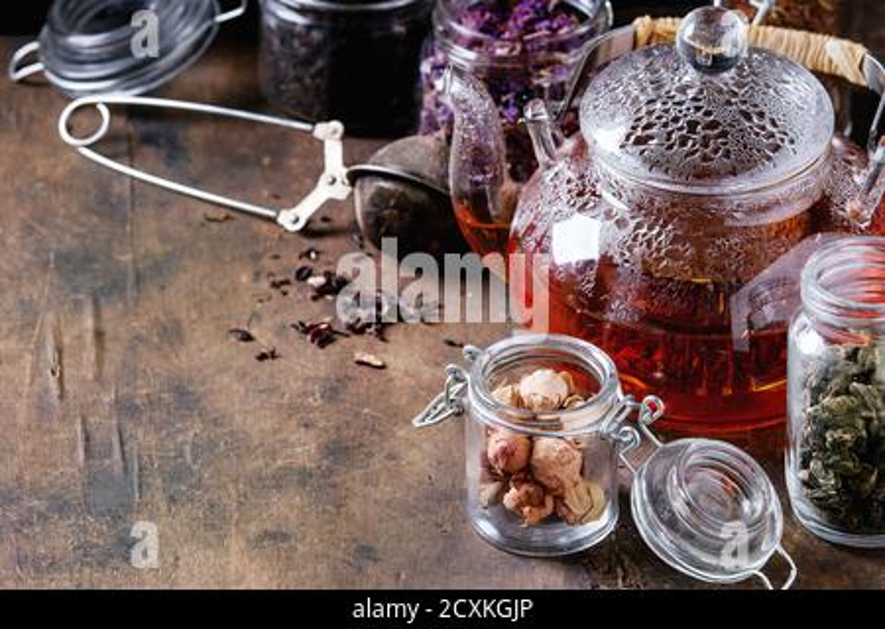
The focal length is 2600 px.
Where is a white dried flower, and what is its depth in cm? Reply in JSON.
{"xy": [545, 390], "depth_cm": 87.7}
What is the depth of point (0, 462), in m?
0.918
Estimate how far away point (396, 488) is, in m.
0.902
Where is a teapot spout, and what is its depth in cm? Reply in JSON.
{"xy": [478, 152], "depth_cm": 95.4}
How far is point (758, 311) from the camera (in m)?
0.888
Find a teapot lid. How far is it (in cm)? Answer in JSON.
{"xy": [707, 111], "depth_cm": 89.4}
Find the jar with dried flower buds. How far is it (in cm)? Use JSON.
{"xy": [583, 453], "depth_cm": 87.1}
